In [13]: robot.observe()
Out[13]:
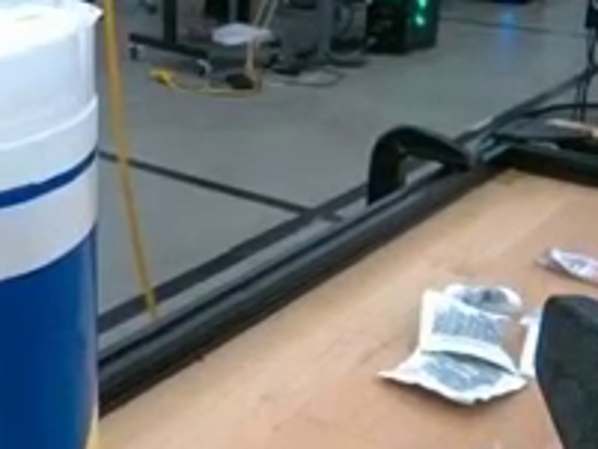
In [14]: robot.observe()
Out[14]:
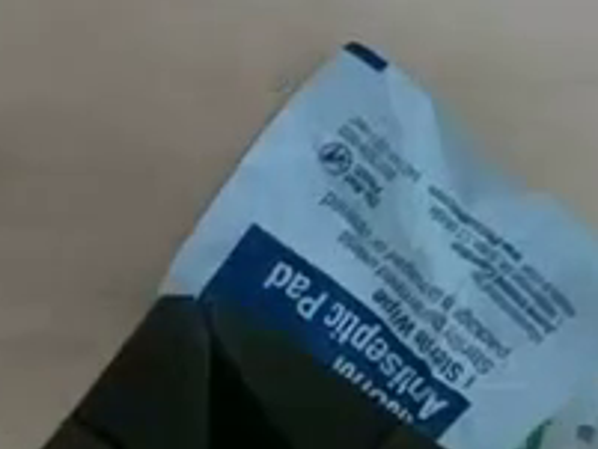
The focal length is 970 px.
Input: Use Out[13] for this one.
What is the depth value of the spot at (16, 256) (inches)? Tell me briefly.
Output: Roughly 7.4 inches from the viewpoint.
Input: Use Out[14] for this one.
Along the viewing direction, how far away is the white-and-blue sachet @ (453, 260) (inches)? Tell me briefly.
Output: Its depth is about 4.8 inches.
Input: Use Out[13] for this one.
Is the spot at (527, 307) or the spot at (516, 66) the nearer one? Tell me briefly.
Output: Going with the spot at (527, 307).
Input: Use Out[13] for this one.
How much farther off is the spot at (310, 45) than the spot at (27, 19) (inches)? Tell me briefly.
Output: 182.7 inches.
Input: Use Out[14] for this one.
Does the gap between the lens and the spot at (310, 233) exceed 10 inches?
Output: No.
